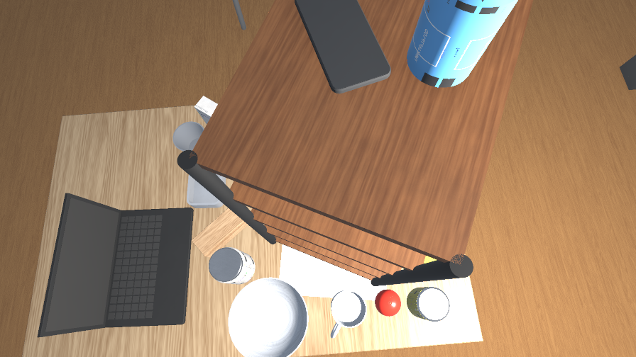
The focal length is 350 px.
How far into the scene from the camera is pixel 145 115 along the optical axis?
3.489 ft

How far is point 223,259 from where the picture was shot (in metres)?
0.780

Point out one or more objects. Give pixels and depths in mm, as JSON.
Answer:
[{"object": "laptop", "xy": [117, 268], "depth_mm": 910}, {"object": "bowl", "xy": [268, 319], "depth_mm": 871}, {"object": "block", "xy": [218, 233], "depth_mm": 889}, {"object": "can", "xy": [428, 303], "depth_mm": 775}]

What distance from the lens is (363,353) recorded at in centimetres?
143.6

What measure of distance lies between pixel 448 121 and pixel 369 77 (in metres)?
0.097

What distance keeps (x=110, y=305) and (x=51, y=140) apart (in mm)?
1324

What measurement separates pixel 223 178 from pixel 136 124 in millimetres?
340

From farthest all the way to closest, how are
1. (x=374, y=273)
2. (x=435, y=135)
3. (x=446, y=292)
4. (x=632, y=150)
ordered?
(x=632, y=150) → (x=446, y=292) → (x=374, y=273) → (x=435, y=135)

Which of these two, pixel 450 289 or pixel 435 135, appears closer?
pixel 435 135

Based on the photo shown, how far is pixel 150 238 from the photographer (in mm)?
932

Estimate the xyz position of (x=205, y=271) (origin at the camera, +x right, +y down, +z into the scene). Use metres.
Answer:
(-0.296, 0.246, 0.915)

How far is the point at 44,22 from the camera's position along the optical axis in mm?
2008

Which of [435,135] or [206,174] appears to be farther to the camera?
[206,174]

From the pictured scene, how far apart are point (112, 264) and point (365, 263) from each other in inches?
27.34

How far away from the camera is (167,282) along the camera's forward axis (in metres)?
0.896

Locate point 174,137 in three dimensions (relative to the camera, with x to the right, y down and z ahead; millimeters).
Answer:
(-395, -112, 954)

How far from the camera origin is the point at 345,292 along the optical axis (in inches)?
34.88

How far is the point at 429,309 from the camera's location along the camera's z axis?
30.35 inches
